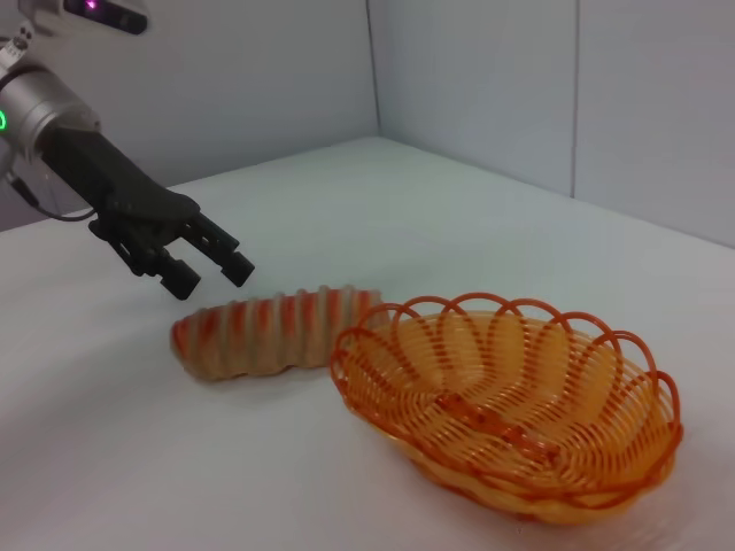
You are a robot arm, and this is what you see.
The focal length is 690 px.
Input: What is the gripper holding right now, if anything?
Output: Nothing, it's empty
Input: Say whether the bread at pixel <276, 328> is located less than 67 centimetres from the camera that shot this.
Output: Yes
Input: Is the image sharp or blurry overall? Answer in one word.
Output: Blurry
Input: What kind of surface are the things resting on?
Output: They are resting on a plain, white, flat surface.
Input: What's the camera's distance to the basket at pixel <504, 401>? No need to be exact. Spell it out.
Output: Thirty-eight centimetres
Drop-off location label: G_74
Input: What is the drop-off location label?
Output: The drop-off location label is G_74.
